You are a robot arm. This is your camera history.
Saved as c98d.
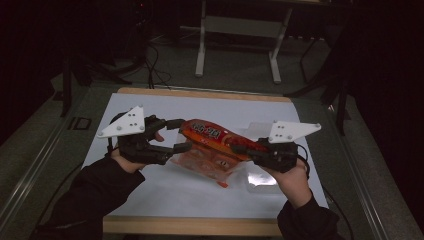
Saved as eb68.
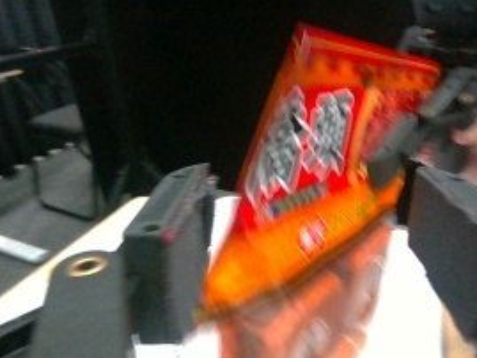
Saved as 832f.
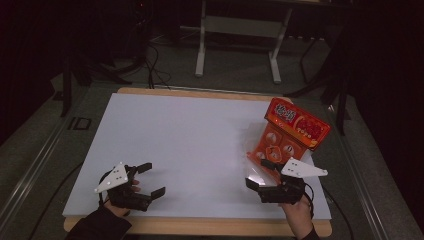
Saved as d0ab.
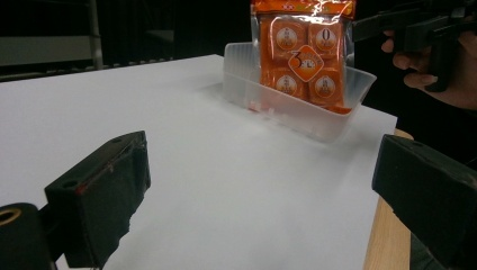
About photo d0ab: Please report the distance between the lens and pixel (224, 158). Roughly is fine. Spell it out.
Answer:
Twenty-nine centimetres
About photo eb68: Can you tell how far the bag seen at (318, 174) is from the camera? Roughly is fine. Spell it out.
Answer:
Sixteen centimetres
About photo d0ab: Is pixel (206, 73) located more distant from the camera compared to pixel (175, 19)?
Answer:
No
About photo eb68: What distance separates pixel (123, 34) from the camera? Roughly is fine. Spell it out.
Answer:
One hundred forty-one centimetres
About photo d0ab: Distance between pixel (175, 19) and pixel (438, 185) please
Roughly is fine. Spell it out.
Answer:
One hundred sixty-two centimetres
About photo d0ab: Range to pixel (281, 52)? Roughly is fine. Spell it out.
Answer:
Thirty-nine centimetres
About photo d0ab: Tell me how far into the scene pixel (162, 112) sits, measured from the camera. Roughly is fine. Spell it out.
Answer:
Thirty-six centimetres
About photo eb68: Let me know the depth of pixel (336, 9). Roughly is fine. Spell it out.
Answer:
One hundred eighteen centimetres
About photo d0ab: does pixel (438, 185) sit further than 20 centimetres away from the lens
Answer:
No
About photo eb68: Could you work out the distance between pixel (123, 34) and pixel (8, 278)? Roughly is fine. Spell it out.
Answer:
One hundred two centimetres
